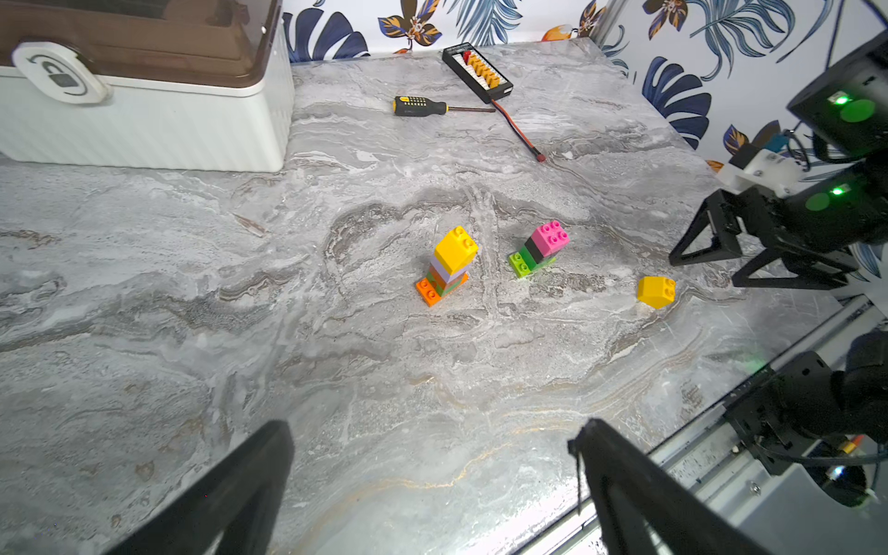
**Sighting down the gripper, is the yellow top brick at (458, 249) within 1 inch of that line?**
No

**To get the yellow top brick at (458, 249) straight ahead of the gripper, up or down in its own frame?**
Down

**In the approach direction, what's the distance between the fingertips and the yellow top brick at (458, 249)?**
9.0 inches

